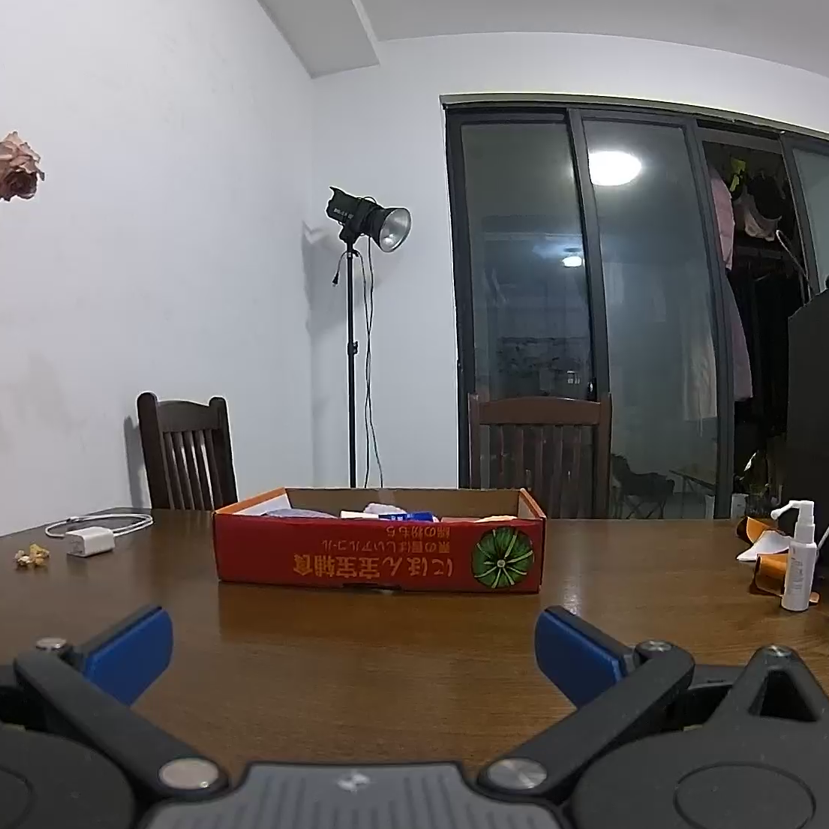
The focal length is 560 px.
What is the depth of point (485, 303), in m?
2.164
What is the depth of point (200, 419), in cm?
134.5
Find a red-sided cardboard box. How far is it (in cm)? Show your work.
Location: (460, 552)
Edges: (213, 537), (543, 542)
Size in pixels = √((543 - 213)² + (542 - 537)²) = 330 px
Physical size ≈ 31.7 cm
Depth = focal length · physical size / size in pixels = 560 · 31.7 / 330 = 53.8 cm
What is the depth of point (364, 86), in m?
2.045
